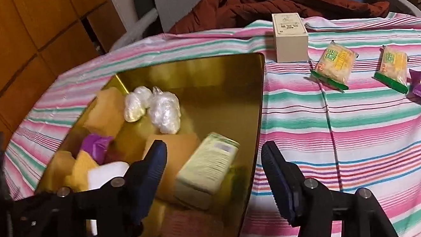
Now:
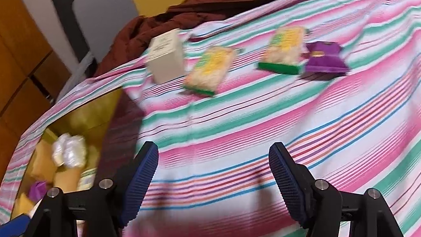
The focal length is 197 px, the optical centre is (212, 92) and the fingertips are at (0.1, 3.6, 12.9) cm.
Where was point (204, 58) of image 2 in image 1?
[331, 52]
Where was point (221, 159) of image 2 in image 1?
[360, 150]
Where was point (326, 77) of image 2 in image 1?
out of view
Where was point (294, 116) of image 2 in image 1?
[405, 127]
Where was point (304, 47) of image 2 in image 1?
[408, 72]
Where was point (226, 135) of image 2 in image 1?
[360, 129]
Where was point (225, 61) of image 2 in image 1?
[350, 61]
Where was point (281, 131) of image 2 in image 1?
[398, 136]
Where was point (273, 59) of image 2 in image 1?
[389, 74]
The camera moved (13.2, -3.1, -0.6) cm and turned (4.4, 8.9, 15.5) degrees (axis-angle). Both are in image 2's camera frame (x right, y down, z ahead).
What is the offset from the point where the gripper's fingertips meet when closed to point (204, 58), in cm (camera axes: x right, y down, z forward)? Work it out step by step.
In image 1: (331, 52)
Lens distortion: too large to triangulate
Depth by eye ≈ 29.2 cm
Right of the camera = (x - centre x) · depth / focal length = (204 - 212) · 29.2 / 197 = -1.2 cm
Down from the camera = (y - centre y) · depth / focal length = (58 - 92) · 29.2 / 197 = -5.0 cm
Offset = (right, down, depth) - fingertips = (-1.2, -5.0, 29.2) - (0.1, 3.6, 12.9) = (-1.3, -8.6, 16.3) cm
Between the fingers? no
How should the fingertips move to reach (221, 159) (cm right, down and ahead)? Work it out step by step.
In image 1: (360, 150)
Lens distortion: too large to triangulate
Depth by eye ≈ 18.0 cm
Right of the camera ≈ 0.9 cm
Down from the camera ≈ 6.4 cm
Offset = (right, down, depth) - fingertips = (0.9, 6.4, 18.0) - (0.1, 3.6, 12.9) = (0.8, 2.8, 5.1) cm
Between the fingers? no
